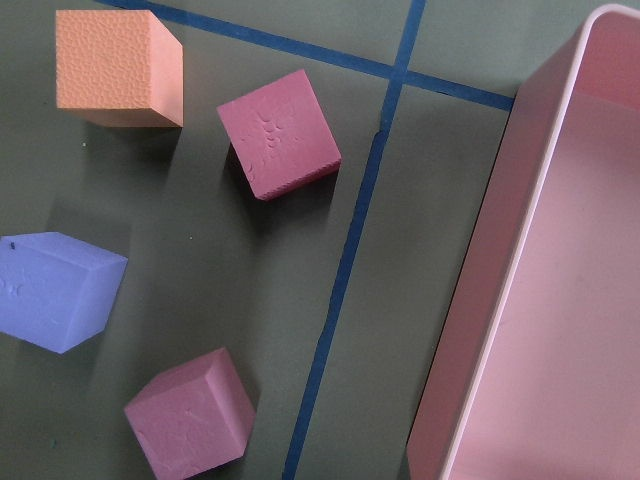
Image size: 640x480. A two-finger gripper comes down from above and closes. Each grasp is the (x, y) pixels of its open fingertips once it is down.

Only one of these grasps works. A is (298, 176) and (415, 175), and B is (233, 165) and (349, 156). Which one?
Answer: B

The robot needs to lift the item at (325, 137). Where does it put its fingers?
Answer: [[230, 165], [338, 115]]

